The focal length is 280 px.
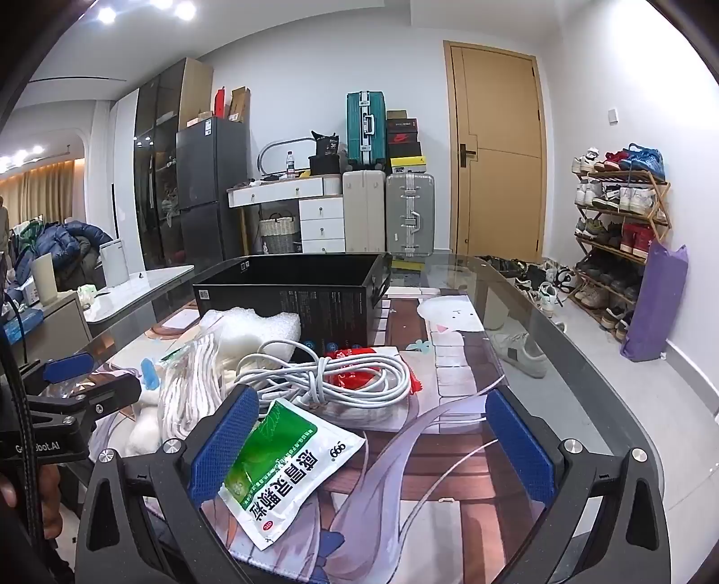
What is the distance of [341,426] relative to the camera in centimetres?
17.5

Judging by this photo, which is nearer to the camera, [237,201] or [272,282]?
[272,282]

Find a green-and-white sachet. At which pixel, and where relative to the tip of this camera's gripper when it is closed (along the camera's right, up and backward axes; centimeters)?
[288, 472], offset (-4.6, -4.8, 0.6)

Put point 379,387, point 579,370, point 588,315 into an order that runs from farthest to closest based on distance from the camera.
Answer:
point 588,315 > point 579,370 > point 379,387

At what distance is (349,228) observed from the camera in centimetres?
195.9

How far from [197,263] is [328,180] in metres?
1.456

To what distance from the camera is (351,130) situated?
5.489ft

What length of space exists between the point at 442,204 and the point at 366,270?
219.4cm

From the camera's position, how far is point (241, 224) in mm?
2209

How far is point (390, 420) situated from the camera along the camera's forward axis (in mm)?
180

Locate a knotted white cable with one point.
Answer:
(324, 373)

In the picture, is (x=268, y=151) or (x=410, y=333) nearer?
(x=410, y=333)

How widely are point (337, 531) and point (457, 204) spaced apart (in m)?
2.469

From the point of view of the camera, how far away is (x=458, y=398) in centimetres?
19.8

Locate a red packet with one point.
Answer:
[346,380]

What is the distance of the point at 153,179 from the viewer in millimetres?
1933

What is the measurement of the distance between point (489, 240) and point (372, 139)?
1.348 metres

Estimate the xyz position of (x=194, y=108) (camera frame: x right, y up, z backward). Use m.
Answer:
(-1.738, 1.982, -1.695)

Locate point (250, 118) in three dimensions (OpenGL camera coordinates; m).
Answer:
(-1.193, 1.879, -2.008)

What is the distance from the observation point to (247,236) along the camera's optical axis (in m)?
2.273

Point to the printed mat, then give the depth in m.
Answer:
[454,369], 0.233 m
